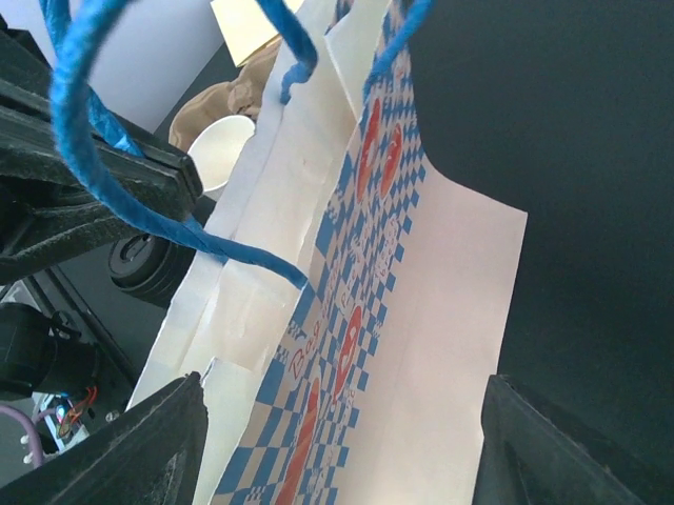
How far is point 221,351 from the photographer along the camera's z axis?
137mm

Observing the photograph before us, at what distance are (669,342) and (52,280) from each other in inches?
29.49

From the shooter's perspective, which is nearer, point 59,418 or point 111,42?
point 59,418

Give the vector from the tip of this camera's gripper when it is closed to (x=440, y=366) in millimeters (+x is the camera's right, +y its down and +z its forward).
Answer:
(80, 53, 219)

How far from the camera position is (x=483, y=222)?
361 mm

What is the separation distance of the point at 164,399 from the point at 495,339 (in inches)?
11.54

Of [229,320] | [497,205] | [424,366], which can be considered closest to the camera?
[229,320]

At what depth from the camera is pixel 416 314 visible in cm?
32.4

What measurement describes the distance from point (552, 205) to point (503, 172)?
0.179 feet

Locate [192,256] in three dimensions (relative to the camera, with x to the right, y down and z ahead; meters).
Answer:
(-0.157, 0.003, 0.461)

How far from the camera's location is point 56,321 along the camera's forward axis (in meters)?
0.525

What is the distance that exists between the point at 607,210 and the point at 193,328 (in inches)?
13.05

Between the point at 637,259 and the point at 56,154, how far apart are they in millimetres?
358

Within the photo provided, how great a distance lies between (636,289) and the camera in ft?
0.967

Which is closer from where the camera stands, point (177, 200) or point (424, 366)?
point (177, 200)

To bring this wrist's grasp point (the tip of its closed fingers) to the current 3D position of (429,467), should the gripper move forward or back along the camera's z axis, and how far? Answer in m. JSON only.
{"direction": "forward", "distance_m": 0.187}

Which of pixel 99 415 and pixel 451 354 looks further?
pixel 99 415

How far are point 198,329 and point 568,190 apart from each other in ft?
1.086

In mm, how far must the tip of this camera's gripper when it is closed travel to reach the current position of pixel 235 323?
60

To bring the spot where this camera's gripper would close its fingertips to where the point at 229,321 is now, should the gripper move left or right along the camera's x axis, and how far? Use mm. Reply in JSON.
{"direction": "left", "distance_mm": 38}

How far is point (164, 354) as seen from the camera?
12.4 cm

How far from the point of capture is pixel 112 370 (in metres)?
0.481

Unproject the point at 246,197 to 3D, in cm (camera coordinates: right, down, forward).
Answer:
(-3.3, -2.2, 16.0)

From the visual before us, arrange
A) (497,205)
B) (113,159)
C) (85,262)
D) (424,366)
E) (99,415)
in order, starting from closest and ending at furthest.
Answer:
(113,159) → (424,366) → (497,205) → (99,415) → (85,262)

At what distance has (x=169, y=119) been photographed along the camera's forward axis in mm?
685

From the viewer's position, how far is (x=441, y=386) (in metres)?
0.308

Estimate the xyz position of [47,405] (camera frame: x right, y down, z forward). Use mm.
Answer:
(-359, 192, 514)
